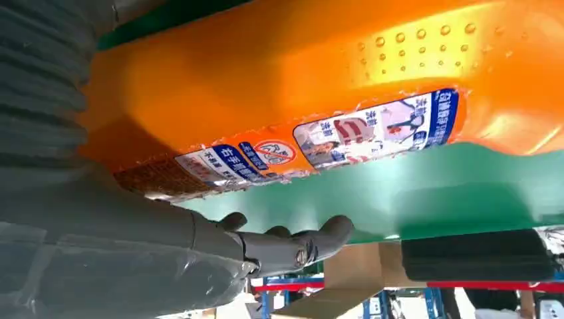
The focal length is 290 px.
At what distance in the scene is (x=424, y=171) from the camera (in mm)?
293

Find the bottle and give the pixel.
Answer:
(298, 86)

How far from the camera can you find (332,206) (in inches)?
16.30

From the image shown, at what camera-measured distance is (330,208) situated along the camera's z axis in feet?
1.39

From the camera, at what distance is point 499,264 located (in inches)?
21.58

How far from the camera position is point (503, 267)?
0.55 m

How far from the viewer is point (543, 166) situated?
27.7 centimetres
